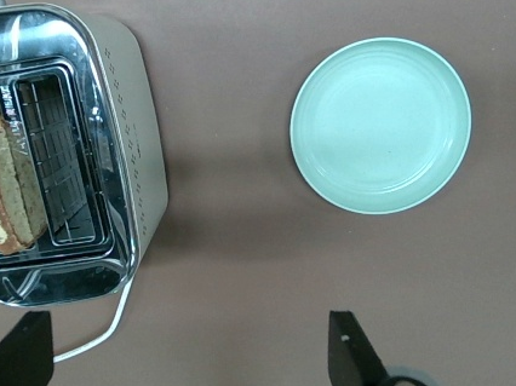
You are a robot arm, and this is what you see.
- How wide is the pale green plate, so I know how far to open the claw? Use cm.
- about 19.7 cm
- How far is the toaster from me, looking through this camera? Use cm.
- about 35.9 cm
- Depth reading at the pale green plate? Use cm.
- about 53.2 cm
